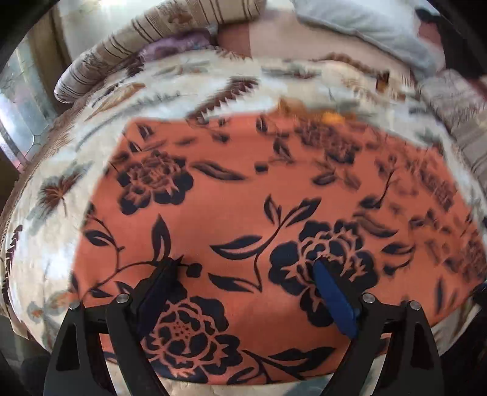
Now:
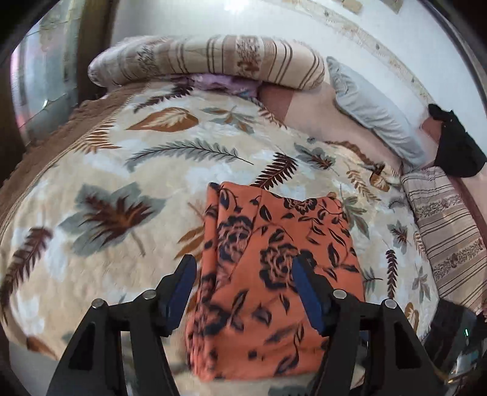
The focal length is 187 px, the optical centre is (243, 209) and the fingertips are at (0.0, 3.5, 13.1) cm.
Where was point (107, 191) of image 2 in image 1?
[57, 176]
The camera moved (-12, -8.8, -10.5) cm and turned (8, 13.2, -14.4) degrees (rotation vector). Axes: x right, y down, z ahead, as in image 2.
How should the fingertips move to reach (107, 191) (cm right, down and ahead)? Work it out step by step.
In image 1: (57, 176)
Lens distortion: too large to triangulate
Estimated depth ≈ 23.3 cm
Right of the camera ≈ -20.9 cm
Down from the camera ≈ -2.7 cm
Offset = (right, down, depth) - fingertips = (-20.9, -2.7, 23.3) - (0.0, 3.5, 13.1) = (-20.9, -6.2, 10.2) cm
If I closed now, would that point be between the fingertips? no
